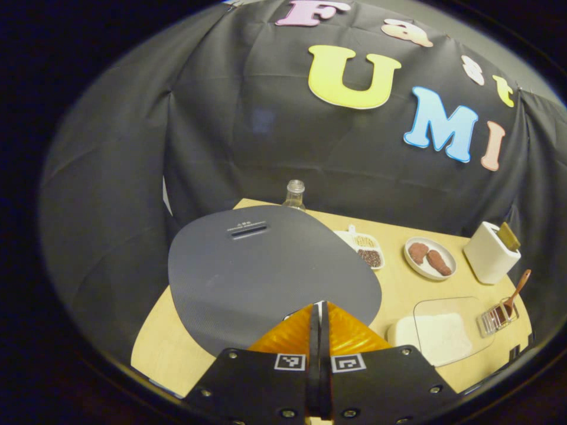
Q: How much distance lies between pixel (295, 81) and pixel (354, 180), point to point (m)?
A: 0.503
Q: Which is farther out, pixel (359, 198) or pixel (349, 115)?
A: pixel (359, 198)
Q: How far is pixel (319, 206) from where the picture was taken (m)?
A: 0.779
